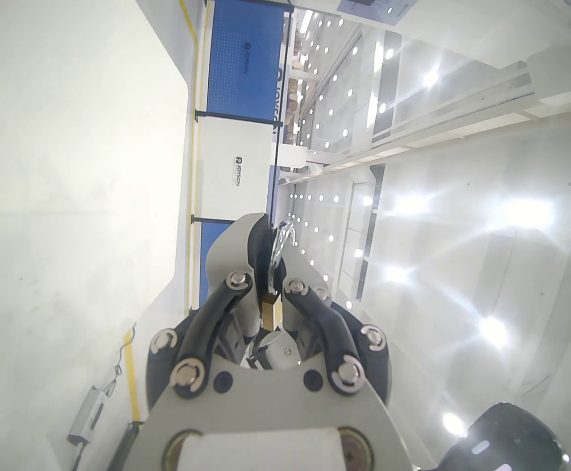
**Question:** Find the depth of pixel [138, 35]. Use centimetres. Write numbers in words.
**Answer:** Thirty-three centimetres.

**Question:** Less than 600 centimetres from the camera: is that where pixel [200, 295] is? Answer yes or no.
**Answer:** Yes.

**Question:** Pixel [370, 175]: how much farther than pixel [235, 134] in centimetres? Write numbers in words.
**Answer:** Three hundred fifty-eight centimetres.

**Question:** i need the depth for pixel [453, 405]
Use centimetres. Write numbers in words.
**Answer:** Three hundred eighty-one centimetres.

